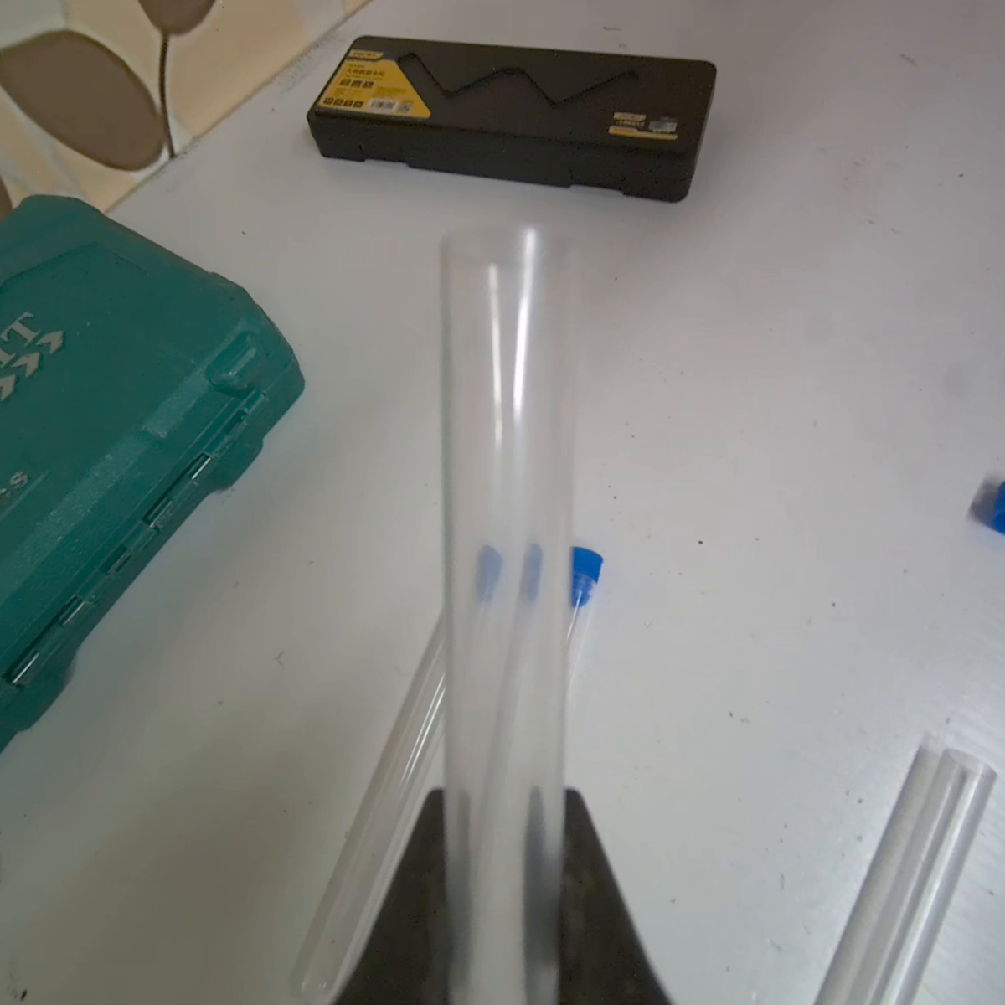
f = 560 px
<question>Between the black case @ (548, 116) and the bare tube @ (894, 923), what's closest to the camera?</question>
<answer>It looks like the bare tube is nearer.</answer>
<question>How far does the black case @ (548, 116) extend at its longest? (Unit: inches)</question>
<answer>Roughly 9.3 inches.</answer>
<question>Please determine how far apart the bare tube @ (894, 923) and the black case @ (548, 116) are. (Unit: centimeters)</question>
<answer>approx 38.3 centimeters</answer>
